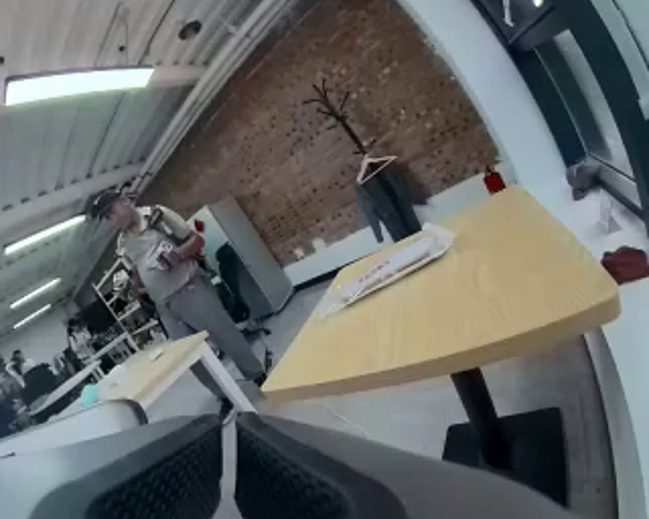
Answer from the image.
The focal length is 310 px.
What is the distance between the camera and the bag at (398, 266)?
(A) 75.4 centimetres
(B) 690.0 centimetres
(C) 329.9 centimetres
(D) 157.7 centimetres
(A)
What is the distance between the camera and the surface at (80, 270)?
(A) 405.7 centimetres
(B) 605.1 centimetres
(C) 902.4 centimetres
(A)
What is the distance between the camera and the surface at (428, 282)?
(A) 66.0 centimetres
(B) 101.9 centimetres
(A)
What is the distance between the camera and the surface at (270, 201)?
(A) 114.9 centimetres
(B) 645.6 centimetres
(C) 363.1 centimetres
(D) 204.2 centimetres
(C)
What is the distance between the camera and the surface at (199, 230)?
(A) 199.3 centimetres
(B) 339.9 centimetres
(B)
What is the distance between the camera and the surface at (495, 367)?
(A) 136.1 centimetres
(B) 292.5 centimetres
(A)
